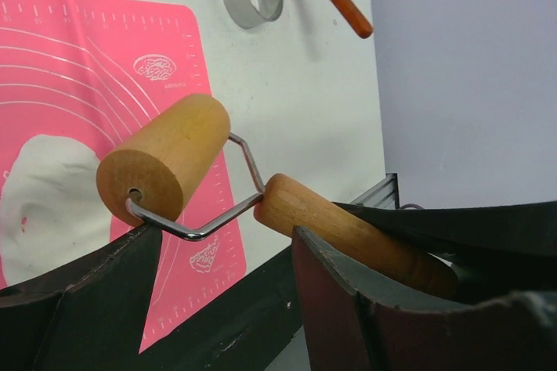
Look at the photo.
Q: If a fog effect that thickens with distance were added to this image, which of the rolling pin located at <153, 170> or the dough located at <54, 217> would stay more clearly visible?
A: The rolling pin.
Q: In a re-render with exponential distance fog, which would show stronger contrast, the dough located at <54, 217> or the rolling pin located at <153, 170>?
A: The rolling pin.
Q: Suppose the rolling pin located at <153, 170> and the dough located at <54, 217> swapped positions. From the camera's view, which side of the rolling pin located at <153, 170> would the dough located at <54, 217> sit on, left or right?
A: Right.
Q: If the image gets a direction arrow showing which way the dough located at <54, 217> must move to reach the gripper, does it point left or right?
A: Right.
